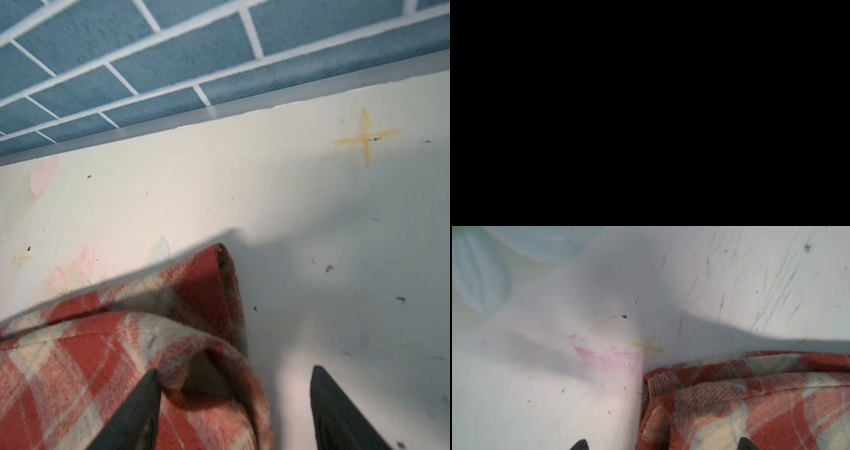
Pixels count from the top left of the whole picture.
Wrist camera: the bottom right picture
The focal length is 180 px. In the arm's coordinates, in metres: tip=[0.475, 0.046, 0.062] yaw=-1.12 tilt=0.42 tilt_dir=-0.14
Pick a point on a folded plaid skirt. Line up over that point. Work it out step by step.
Folded plaid skirt: pixel (801, 425)
Where the gripper would land: (647, 407)
Error right in the image ≈ 0.120 m
Error up in the image ≈ -0.018 m
Image right, in the arm's axes = (cos(yaw), sin(yaw)) = (cos(-1.12), sin(-1.12)) = (0.436, -0.900)
Image up, in the arm's axes = (-sin(yaw), cos(yaw)) = (0.900, 0.436)
Move = error right * image right + error up * image up = 0.120 * (0.436, -0.900) + (-0.018) * (0.900, 0.436) = (0.036, -0.116) m
New position = tip + move = (0.475, 0.046) + (0.036, -0.116) = (0.511, -0.070) m
Distance to move = sqrt(0.036^2 + (-0.116)^2) = 0.121 m
Lined up before the move (within 0.02 m)? 0.121 >= 0.02, so no
